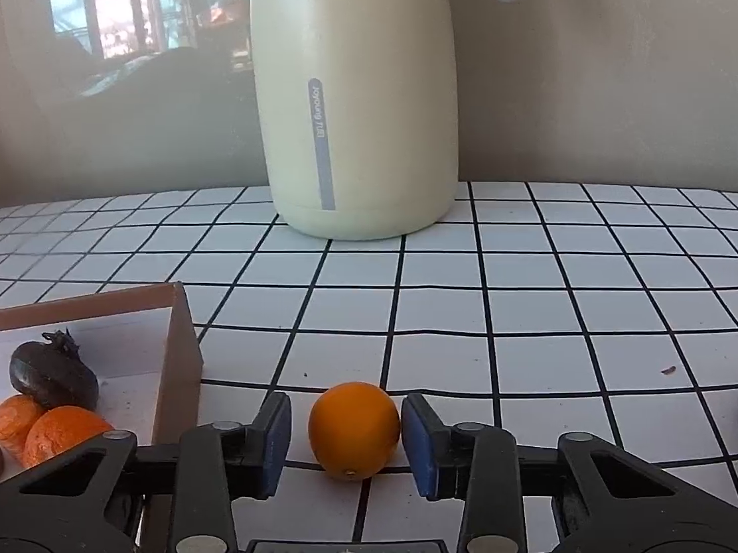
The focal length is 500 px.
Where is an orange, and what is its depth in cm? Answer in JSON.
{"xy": [353, 424], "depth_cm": 15.3}
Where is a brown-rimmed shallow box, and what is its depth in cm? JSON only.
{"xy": [113, 337], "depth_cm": 19.7}
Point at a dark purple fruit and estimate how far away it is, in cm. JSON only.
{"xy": [50, 370], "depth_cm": 17.4}
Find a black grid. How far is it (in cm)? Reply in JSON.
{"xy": [618, 313], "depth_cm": 22.8}
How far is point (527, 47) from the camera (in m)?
0.358
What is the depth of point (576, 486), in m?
0.075
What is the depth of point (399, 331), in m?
0.236
